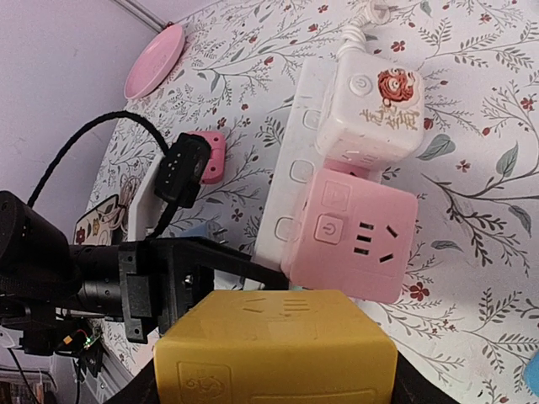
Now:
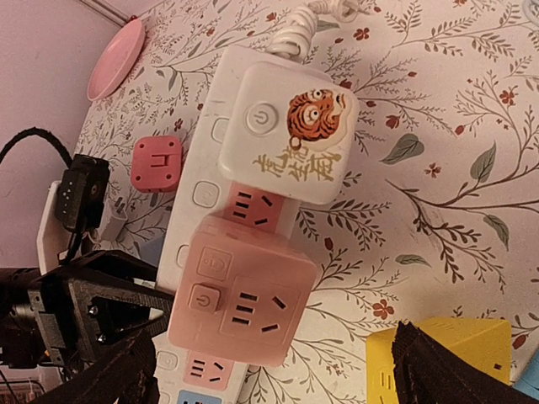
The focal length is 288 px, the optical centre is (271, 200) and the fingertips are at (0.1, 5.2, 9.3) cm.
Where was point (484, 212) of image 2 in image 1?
[509, 203]
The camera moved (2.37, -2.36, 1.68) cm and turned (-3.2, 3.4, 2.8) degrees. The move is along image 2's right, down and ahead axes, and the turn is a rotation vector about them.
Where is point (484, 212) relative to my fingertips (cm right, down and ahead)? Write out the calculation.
In image 1: (509, 203)
Lens distortion: too large to triangulate
Depth ≈ 15.4 cm
Right of the camera ≈ 14.1 cm
Down from the camera ≈ 0.8 cm
Offset = (right, down, depth) − fingertips = (14.1, 0.8, 15.4) − (0.1, 5.2, 9.3) = (14.0, -4.4, 6.1) cm
Would closing now pinch that exact spot? no
